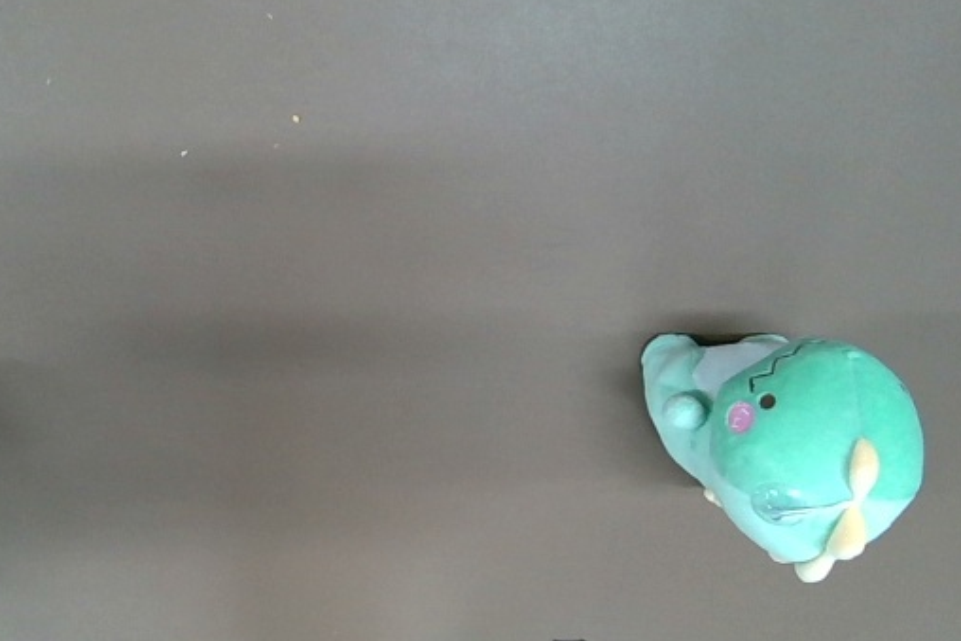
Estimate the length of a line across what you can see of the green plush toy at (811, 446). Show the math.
True size: about 14.9 cm
Edges: (706, 346), (891, 522)
Size in pixels = sqrt((891 - 706)^2 + (522 - 346)^2) = 255 px
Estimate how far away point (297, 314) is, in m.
0.538
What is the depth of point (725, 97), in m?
0.461
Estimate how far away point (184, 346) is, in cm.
55.4
